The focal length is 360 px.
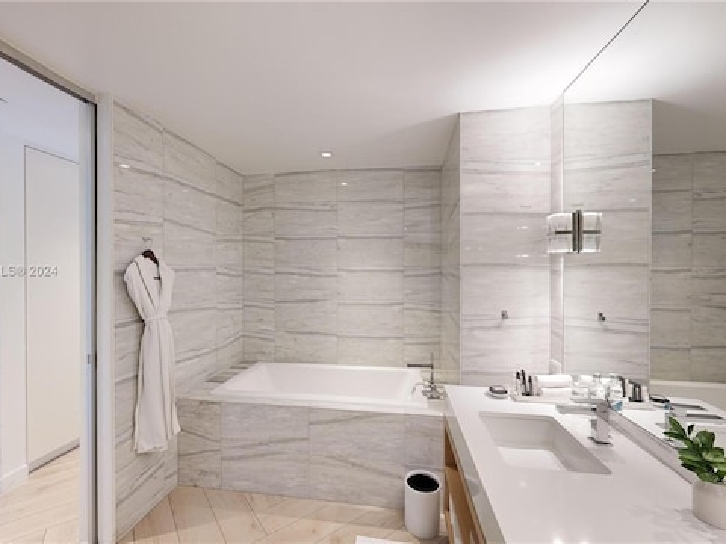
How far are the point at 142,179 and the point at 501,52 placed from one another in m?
2.09

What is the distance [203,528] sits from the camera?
2112mm

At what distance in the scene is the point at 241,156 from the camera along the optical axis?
304 centimetres

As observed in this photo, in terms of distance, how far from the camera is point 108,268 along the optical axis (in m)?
1.93

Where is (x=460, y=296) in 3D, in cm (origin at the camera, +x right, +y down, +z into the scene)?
(59, 15, 223)

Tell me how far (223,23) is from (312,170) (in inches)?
84.5

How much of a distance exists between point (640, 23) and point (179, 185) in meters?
2.67

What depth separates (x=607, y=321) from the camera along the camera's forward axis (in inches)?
67.8

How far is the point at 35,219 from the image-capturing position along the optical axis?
263 centimetres

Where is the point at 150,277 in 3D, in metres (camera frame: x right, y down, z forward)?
(-1.27, 0.03, 2.10)

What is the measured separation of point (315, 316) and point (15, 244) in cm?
236

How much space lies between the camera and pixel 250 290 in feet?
11.9

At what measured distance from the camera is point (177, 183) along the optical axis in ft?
8.38

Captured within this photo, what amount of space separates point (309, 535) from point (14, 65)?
2.80 meters

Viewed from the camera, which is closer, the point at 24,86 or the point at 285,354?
the point at 24,86

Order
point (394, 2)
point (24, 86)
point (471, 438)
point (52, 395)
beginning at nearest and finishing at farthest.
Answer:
1. point (394, 2)
2. point (471, 438)
3. point (24, 86)
4. point (52, 395)

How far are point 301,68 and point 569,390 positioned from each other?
2102 mm

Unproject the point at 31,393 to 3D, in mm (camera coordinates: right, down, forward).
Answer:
(-2473, 904, 2577)

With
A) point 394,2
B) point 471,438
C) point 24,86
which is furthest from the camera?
point 24,86

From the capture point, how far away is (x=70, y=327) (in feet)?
9.65

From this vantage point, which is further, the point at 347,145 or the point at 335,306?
the point at 335,306

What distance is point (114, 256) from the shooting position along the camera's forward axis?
1.94 meters

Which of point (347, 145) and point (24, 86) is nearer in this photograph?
point (24, 86)
